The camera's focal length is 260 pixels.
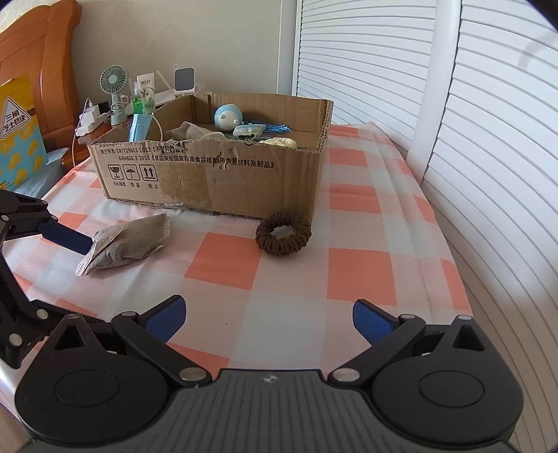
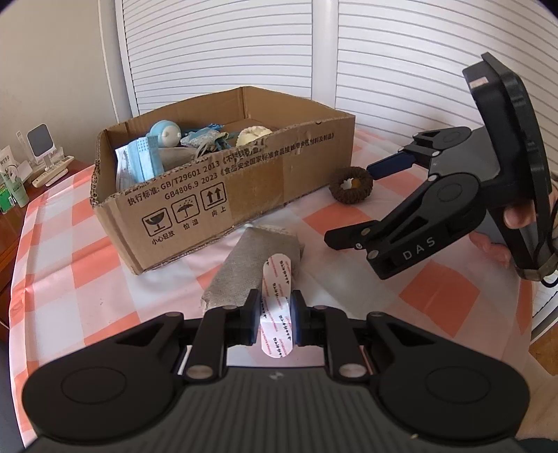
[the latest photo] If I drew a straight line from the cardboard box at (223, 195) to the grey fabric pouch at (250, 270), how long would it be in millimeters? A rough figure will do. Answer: 65
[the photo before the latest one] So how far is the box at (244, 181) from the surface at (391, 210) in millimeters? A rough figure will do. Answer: 163
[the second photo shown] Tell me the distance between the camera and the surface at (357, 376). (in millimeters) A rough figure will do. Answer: 58
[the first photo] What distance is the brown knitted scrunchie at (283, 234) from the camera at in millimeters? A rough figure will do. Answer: 227
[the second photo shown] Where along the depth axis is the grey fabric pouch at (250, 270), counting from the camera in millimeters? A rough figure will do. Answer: 185
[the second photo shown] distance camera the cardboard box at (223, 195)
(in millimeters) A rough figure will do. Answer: 206
